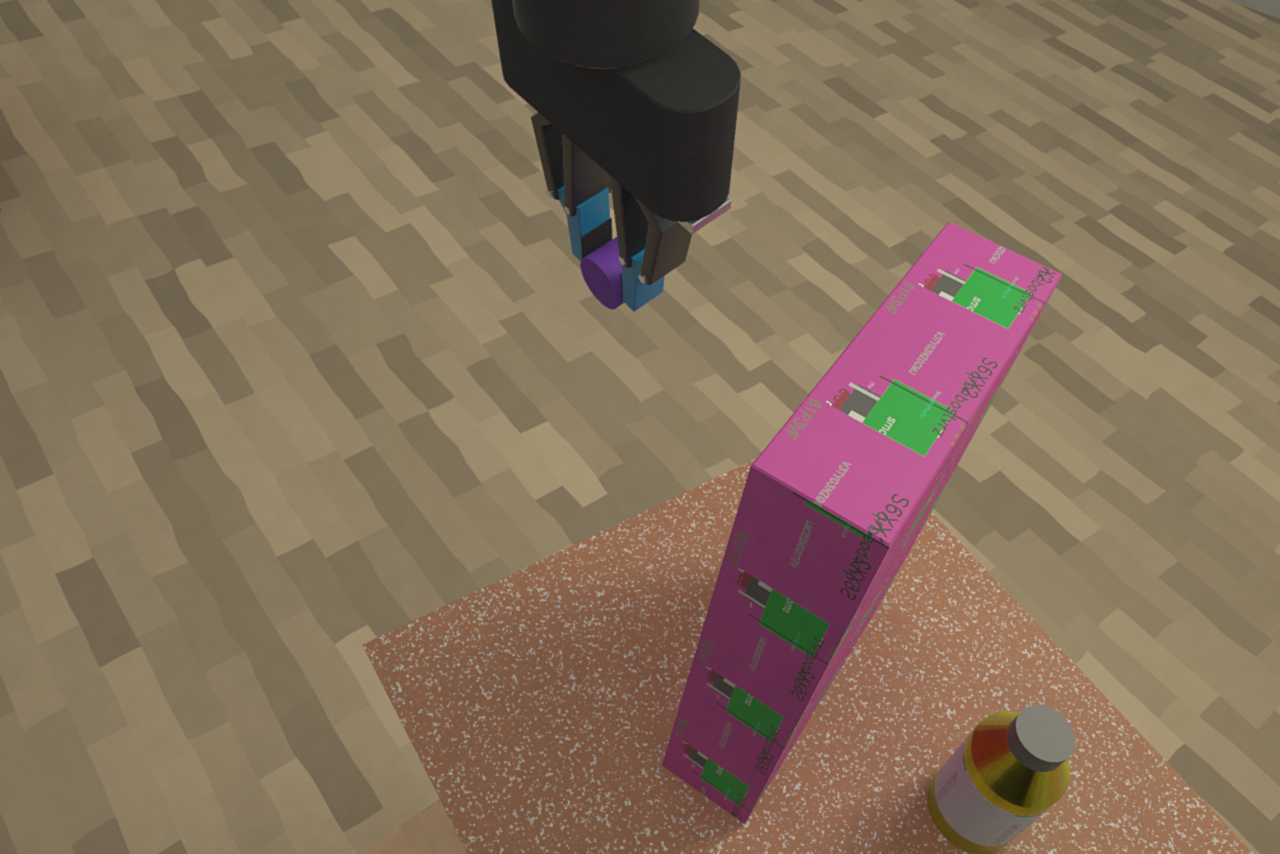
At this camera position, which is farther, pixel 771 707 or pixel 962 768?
pixel 962 768

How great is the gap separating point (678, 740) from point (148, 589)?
102.7cm

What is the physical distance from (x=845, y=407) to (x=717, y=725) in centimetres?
20.5

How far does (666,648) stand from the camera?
638 mm

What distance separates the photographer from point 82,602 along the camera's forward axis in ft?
4.302

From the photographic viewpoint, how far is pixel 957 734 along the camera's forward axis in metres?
0.619

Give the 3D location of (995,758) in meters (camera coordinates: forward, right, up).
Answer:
(0.521, 0.183, -0.171)

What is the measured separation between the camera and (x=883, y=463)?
1.232 ft

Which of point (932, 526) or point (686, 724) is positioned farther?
point (932, 526)

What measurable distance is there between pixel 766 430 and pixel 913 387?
1216 mm

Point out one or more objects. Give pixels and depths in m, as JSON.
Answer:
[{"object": "box", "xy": [846, 507], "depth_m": 0.361}]

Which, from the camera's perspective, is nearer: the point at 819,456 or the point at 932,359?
the point at 819,456

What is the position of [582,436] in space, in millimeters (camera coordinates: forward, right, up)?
(1570, -89, -15)

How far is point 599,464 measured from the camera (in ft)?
5.045

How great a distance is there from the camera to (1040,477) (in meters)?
1.607

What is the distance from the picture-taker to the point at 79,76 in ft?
6.695

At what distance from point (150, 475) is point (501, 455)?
0.498 meters

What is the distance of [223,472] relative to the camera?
146.2cm
